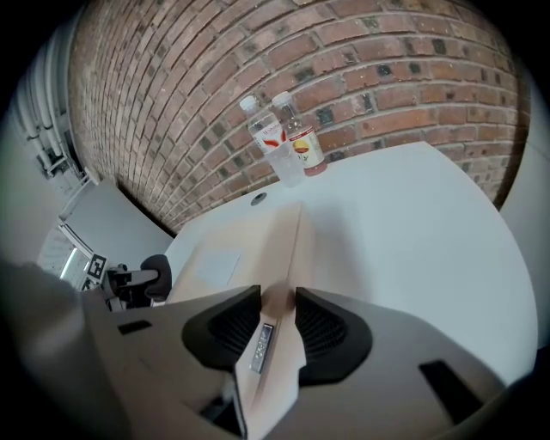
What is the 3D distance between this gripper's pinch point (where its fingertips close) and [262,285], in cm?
1.2

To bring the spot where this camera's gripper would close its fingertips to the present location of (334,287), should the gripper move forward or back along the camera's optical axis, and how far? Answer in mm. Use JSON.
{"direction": "forward", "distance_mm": 31}

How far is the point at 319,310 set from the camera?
0.242 feet

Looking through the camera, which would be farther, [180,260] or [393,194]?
[180,260]

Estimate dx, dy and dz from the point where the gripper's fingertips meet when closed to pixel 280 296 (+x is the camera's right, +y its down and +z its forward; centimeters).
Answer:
(1.0, 1.2, -0.2)

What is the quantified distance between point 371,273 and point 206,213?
28.37 inches

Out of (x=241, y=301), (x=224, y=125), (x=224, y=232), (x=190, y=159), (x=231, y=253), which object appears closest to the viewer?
(x=241, y=301)

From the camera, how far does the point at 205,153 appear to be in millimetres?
396

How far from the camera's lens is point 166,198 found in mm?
664

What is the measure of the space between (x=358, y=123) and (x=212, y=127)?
1.336 ft

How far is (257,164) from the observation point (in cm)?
39.8

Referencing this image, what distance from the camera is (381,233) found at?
0.143 metres

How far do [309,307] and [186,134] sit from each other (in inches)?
22.24

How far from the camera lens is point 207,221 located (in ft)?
1.804

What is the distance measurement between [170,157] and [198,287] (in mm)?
585

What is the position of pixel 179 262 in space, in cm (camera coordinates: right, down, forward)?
(-40.0, 16.2, 44.4)

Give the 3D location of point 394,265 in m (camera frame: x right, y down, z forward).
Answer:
(0.130, 0.048, 0.112)

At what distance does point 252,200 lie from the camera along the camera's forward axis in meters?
0.408

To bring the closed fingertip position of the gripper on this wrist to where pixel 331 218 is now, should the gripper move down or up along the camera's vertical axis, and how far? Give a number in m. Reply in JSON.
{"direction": "up", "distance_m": 0.060}

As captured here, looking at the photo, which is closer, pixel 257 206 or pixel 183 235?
pixel 257 206

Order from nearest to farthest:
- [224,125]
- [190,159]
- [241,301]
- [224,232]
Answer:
1. [241,301]
2. [224,232]
3. [224,125]
4. [190,159]

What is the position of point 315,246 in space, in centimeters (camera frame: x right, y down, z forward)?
(5.8, 3.5, 18.9)

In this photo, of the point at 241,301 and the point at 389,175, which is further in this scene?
the point at 389,175

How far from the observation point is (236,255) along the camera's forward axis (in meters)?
0.146

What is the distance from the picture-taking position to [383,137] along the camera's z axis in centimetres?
24.0

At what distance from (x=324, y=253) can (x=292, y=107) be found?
0.985ft

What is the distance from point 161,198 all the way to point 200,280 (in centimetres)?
88.1
